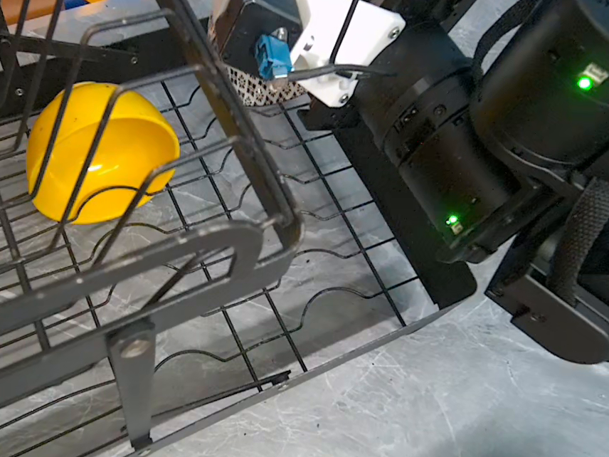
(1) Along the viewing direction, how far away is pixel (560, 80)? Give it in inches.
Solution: Maybe 8.1 in.
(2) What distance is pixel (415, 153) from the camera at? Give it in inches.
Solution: About 10.8 in from the camera.
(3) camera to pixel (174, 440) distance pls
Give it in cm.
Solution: 31.6 cm or so.
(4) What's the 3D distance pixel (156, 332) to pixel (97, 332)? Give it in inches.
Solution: The distance is about 0.6 in.
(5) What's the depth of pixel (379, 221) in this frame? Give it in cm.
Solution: About 44.1 cm from the camera.
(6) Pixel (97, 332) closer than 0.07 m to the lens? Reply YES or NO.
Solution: NO
